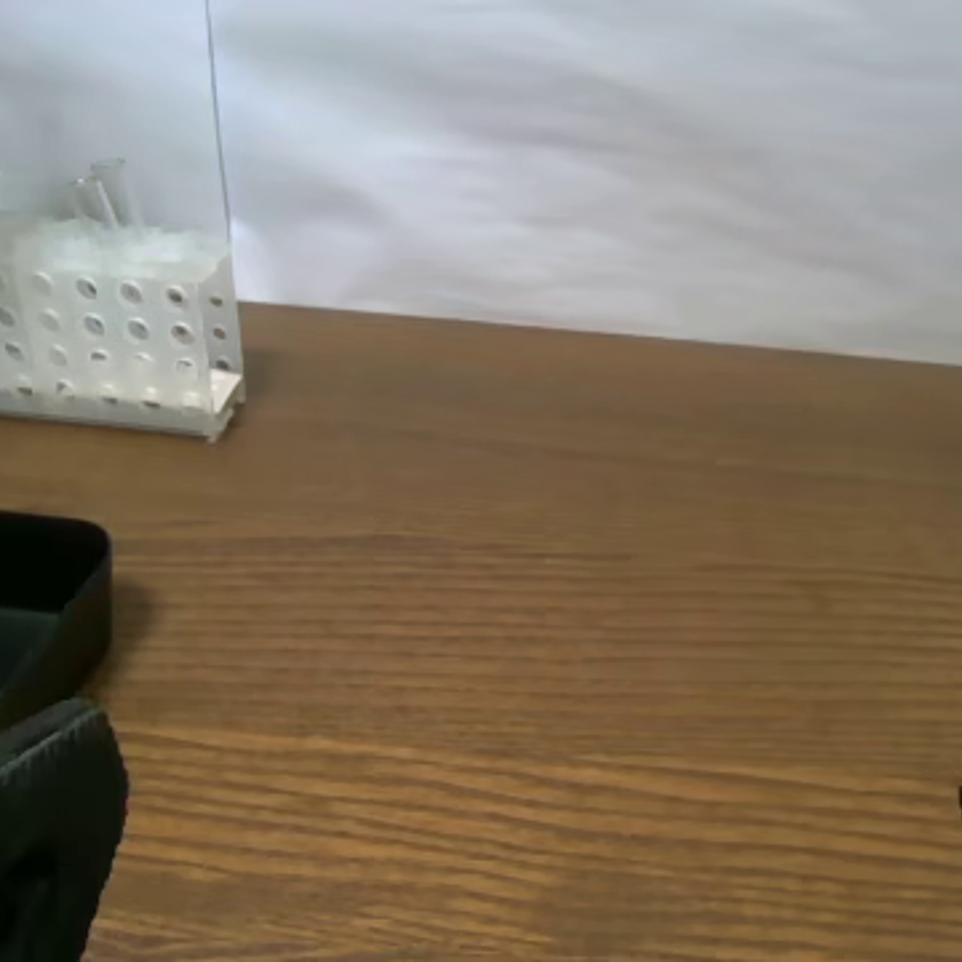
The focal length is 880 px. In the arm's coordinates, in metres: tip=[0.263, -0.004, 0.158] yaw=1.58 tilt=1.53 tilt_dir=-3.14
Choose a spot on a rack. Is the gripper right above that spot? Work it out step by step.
Rack: pixel (38, 319)
Going straight down, the gripper lands: below the image
Error right in the image ≈ -0.247 m
Error up in the image ≈ 0.340 m
Image right, in the arm's axes = (cos(yaw), sin(yaw)) = (cos(1.58), sin(1.58)) = (-0.009, 1.000)
Image up, in the arm's axes = (-sin(yaw), cos(yaw)) = (-1.000, -0.009)
Move = error right × image right + error up × image up = -0.247 × (-0.009, 1.000) + 0.340 × (-1.000, -0.009) = (-0.338, -0.250) m
Goal = tip + move = (0.263, -0.004) + (-0.338, -0.250) = (-0.075, -0.254) m
Length of the move = √((-0.338)² + (-0.250)²) = 0.420 m
Lined up (within 0.02 m)? 0.420 ≥ 0.02, so no
